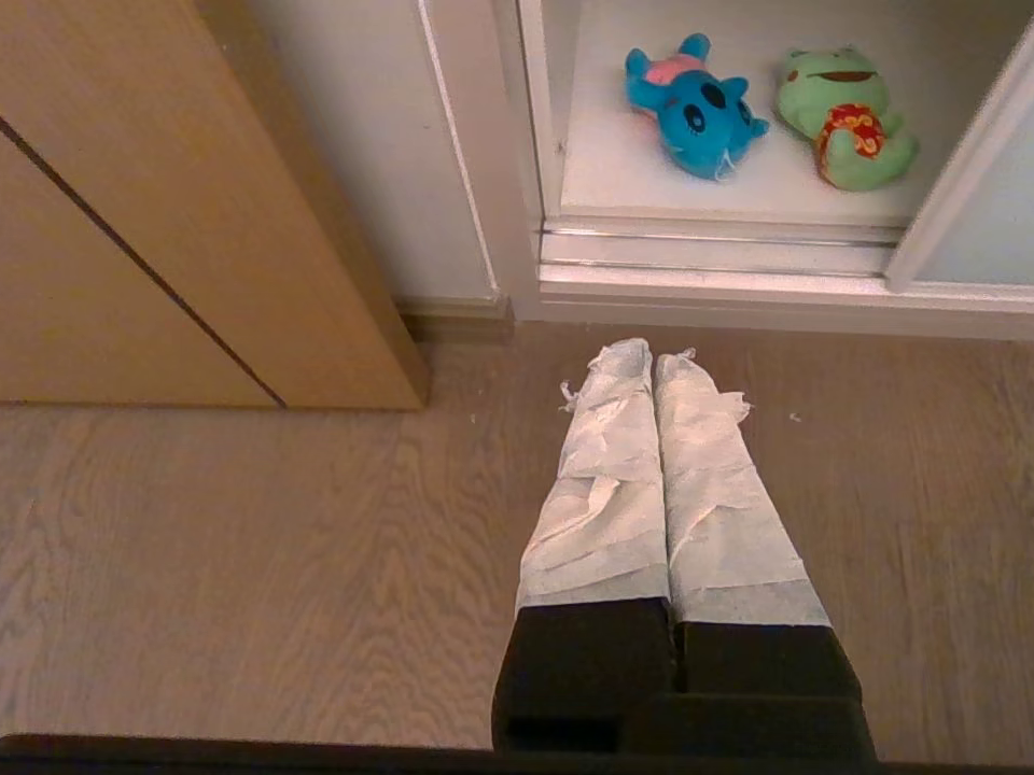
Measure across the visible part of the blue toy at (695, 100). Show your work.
Real size ~ 15.2 cm
Opposite edges: (664, 59), (740, 160)
Size in pixels = sqrt((740 - 664)**2 + (160 - 59)**2) = 126 px
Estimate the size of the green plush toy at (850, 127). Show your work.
Real size ~ 18.2 cm
Opposite edges: (803, 51), (884, 183)
Size in pixels = sqrt((884 - 803)**2 + (183 - 51)**2) = 155 px
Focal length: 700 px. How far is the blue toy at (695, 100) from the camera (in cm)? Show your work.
Depth = focal length * real size / size in pixels = 700 * 15.2 / 126 = 84.4 cm
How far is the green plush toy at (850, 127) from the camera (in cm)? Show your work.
Depth = focal length * real size / size in pixels = 700 * 18.2 / 155 = 82.2 cm
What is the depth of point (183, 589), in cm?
73.0
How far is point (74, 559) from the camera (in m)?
0.748
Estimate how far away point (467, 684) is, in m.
0.681
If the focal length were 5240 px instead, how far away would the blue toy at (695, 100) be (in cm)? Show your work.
Depth = focal length * real size / size in pixels = 5240 * 15.2 / 126 = 632.1 cm
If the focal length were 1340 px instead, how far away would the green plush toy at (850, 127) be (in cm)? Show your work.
Depth = focal length * real size / size in pixels = 1340 * 18.2 / 155 = 157.3 cm
